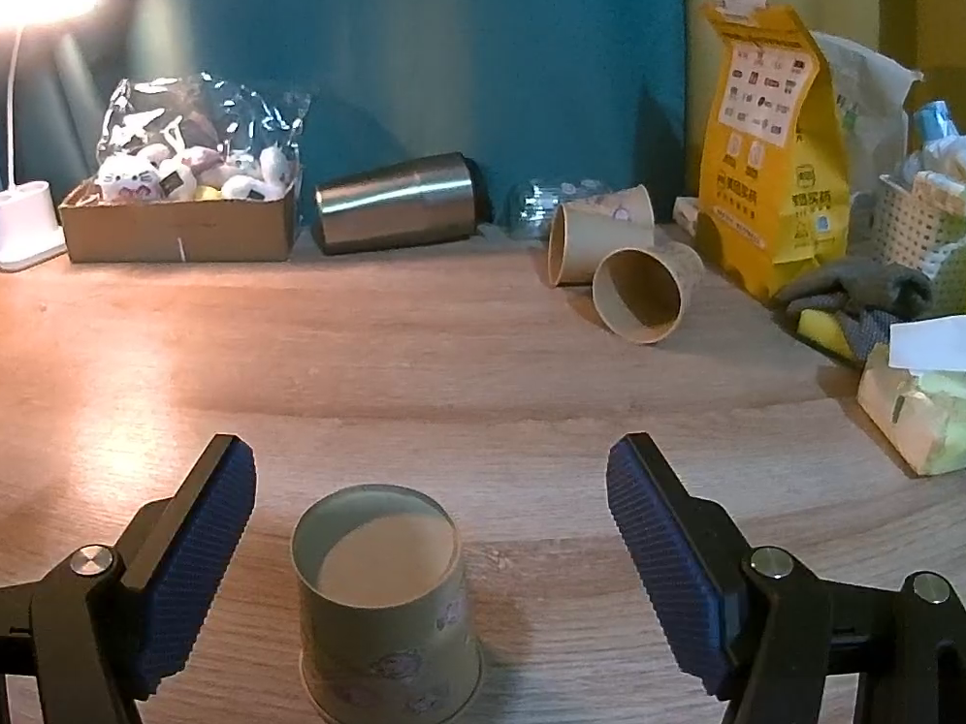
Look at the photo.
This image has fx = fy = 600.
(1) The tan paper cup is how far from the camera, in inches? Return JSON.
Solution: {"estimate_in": 5.9}
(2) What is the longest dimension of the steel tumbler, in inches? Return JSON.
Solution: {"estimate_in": 6.3}
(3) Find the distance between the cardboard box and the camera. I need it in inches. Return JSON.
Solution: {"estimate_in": 21.7}
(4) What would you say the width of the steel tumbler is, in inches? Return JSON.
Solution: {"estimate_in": 3.2}
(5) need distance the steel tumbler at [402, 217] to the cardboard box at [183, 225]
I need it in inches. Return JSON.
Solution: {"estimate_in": 8.5}
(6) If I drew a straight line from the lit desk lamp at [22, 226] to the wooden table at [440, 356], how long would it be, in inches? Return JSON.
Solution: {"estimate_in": 20.2}
